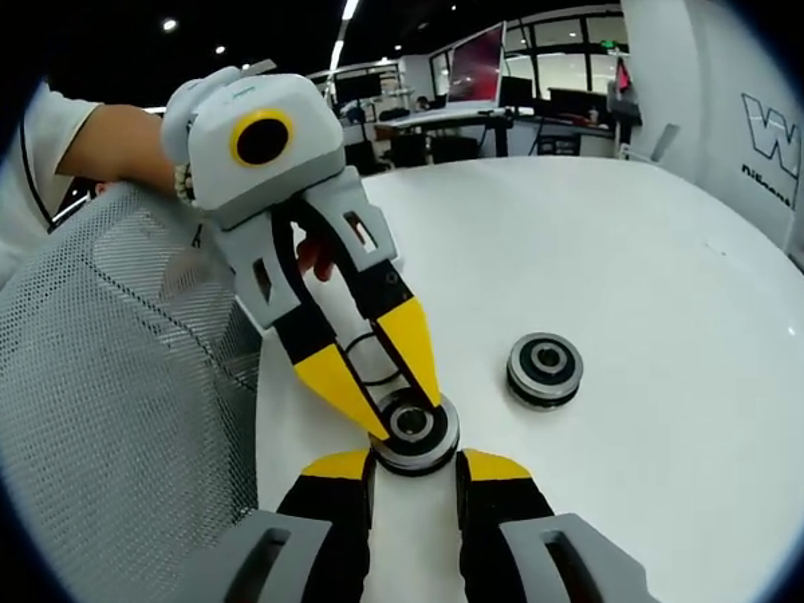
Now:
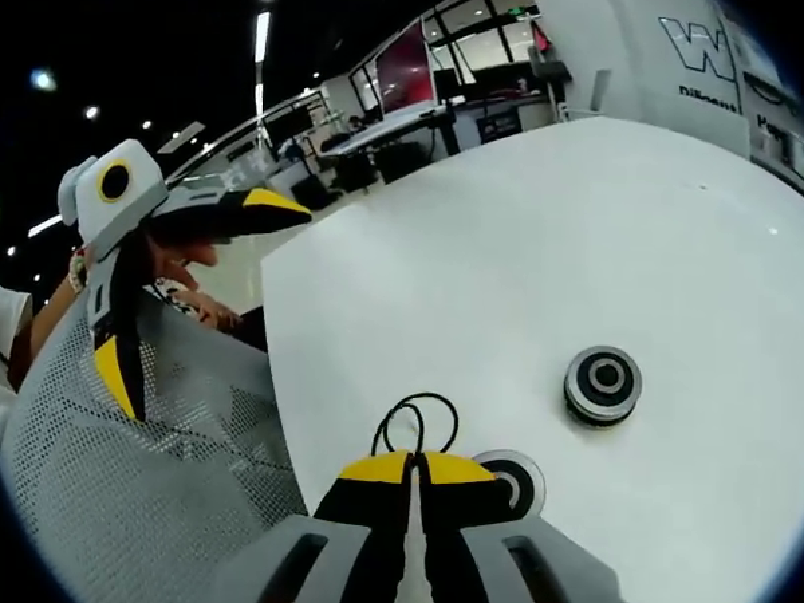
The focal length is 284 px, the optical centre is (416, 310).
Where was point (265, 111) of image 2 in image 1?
[339, 68]
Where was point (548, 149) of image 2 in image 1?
[588, 176]
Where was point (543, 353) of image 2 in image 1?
[504, 330]
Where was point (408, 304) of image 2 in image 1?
[405, 262]
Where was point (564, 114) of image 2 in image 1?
[624, 155]
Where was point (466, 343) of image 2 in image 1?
[441, 304]
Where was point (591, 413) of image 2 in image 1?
[524, 385]
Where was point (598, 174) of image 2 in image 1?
[624, 210]
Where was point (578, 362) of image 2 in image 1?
[525, 340]
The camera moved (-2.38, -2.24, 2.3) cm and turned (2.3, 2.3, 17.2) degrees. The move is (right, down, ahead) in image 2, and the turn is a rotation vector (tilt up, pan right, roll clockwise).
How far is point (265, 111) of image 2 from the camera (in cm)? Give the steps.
Match in image 1: (339, 68)
Lens distortion: too large to triangulate
Estimated depth ≈ 364.3 cm
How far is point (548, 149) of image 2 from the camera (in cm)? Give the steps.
Match in image 1: (588, 176)
Lens distortion: too large to triangulate
Estimated depth ≈ 45.3 cm
